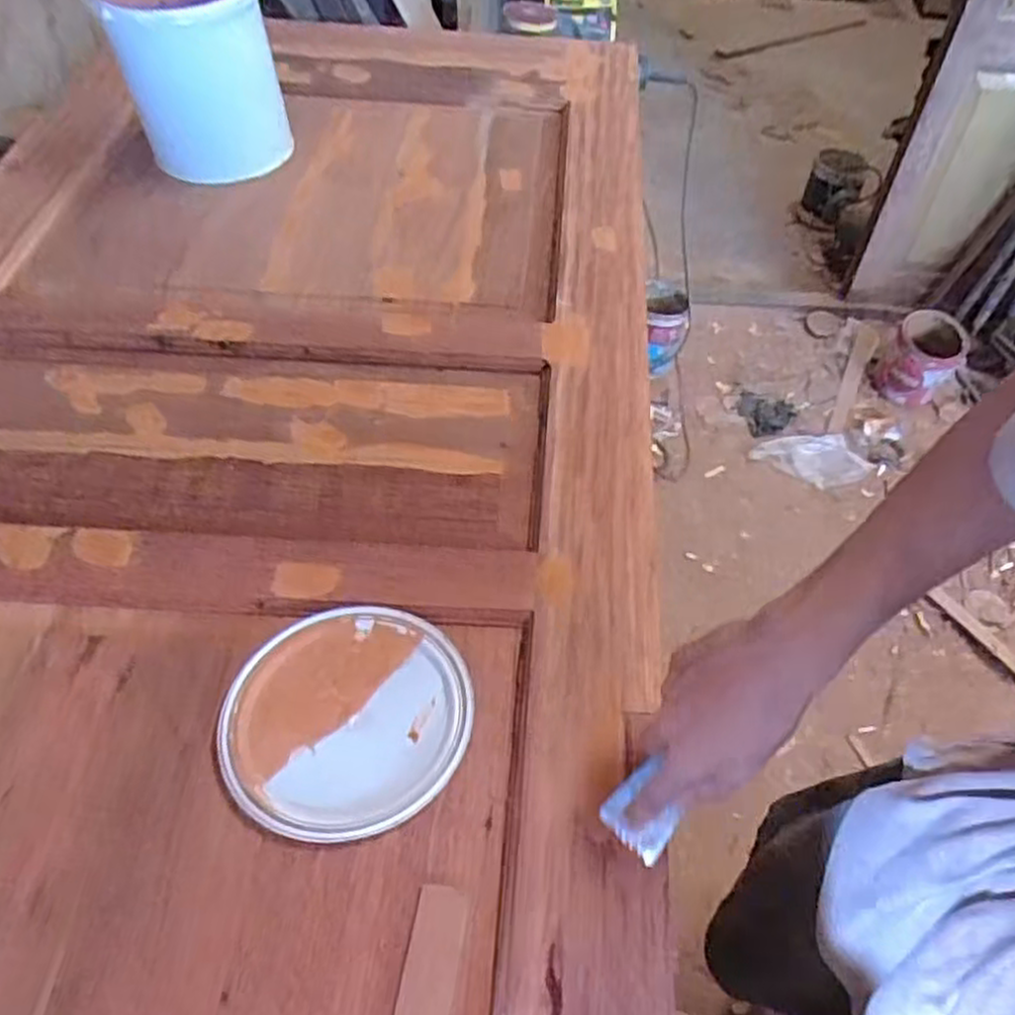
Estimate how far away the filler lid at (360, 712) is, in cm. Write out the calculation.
Edge pixels: (215, 728), (473, 728)
Actual size ≈ 18.8 cm
Apparent size = 473 - 215 = 258 px
Focal length ≈ 760 px
Depth = focal length · actual size / apparent size = 760 · 18.8 / 258 = 55.4 cm
